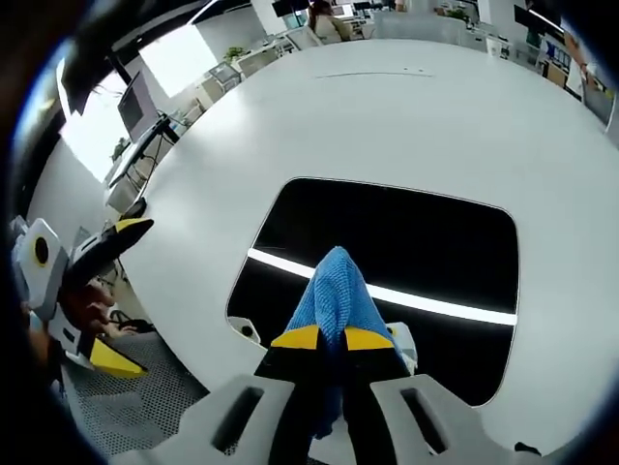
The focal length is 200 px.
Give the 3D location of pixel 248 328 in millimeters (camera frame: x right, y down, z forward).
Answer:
(-59, 75, 145)

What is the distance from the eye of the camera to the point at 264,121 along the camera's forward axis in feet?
1.047

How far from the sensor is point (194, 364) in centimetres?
14.3

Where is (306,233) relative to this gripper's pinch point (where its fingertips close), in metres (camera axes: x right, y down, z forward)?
(-0.024, -0.057, 0.043)

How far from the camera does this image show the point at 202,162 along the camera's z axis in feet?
1.067

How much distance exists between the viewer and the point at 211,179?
27.6 cm

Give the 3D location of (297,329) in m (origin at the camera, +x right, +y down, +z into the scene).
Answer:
(-0.012, 0.046, 0.093)

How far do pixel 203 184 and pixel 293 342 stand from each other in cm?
29.2

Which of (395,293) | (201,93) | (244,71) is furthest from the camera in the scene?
(201,93)

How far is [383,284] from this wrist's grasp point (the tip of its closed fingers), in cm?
3.9

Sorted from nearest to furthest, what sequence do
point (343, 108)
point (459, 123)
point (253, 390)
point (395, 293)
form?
1. point (253, 390)
2. point (395, 293)
3. point (459, 123)
4. point (343, 108)

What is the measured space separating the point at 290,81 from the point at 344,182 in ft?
1.454

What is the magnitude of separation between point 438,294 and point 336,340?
3.01 inches

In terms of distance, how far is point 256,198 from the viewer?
0.712ft

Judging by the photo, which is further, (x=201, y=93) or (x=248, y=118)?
(x=201, y=93)

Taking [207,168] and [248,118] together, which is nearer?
[207,168]

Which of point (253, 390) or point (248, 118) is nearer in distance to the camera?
point (253, 390)

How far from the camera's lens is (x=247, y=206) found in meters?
0.215

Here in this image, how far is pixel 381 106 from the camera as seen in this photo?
0.802 feet

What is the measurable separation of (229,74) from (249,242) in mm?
3442

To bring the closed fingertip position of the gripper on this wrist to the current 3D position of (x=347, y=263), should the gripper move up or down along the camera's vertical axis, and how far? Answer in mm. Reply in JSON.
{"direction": "up", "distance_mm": 40}

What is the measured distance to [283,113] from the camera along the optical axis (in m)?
0.311

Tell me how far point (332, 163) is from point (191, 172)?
0.943ft

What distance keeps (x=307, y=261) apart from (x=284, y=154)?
154 mm

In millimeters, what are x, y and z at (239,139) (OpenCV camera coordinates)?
(-148, -175, 315)

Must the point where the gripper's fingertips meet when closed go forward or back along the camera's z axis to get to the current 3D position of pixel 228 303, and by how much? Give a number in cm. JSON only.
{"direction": "forward", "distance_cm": 3.3}

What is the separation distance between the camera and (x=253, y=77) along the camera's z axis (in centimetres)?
65.5
